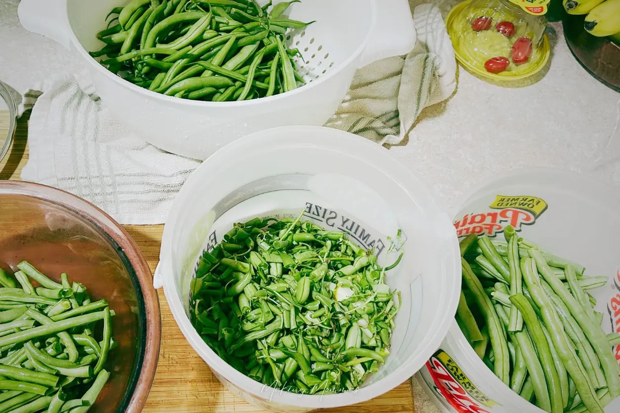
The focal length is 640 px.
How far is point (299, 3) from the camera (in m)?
0.67
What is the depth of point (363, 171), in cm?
55.1
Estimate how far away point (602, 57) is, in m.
0.76
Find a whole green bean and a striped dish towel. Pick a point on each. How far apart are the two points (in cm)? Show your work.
Whole green bean: pixel (491, 321), depth ≈ 53.4 cm
Striped dish towel: pixel (159, 175), depth ≈ 64.3 cm
Gap in the image plane ≈ 32.6 cm
Depth gap = 64.3 - 53.4 = 10.9 cm
Distance = √(gap in the image plane² + depth gap²) = √(32.6² + 10.9²) = 34.4 cm
